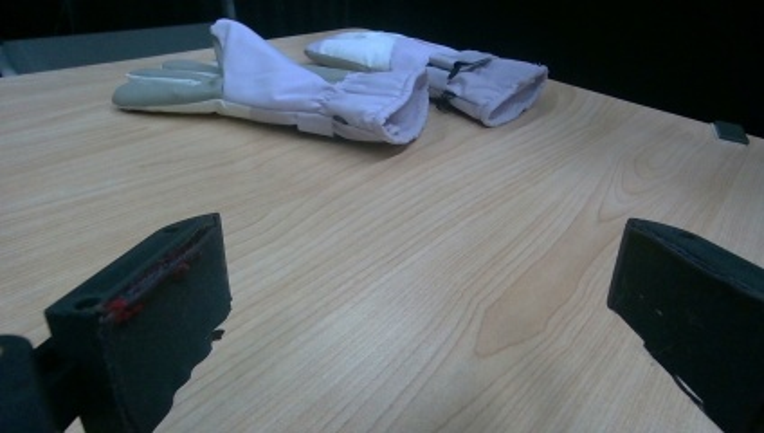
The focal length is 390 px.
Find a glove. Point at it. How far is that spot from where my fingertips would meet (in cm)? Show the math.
Where the fingertips would meet: pixel (415, 242), depth ≈ 11.4 cm
Glove: pixel (489, 85), depth ≈ 32.3 cm
Ahead = object depth − fingertip depth = 32.3 − 11.4 = 20.9 cm
Right of the fingertips ≈ 7.9 cm
Down from the fingertips ≈ -11.6 cm
Total distance = √(ahead² + right² + down²) = √(20.9² + 7.9² + (-11.6)²) = 25.2 cm
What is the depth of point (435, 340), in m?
0.156
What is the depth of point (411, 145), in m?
0.295
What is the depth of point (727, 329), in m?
0.062
